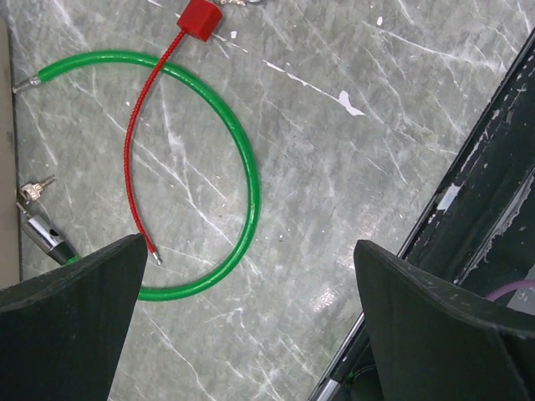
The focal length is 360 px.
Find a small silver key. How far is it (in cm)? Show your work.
Location: (33, 188)
Edge pixels: (23, 196), (55, 180)
Size in pixels = √((55 − 23)² + (196 − 180)²) = 36 px
Actual size ≈ 4.0 cm
Distance = focal length × actual size / size in pixels = 360 × 4.0 / 36 = 40.0 cm
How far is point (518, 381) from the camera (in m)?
0.056
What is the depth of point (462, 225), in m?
0.372
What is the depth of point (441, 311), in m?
0.078
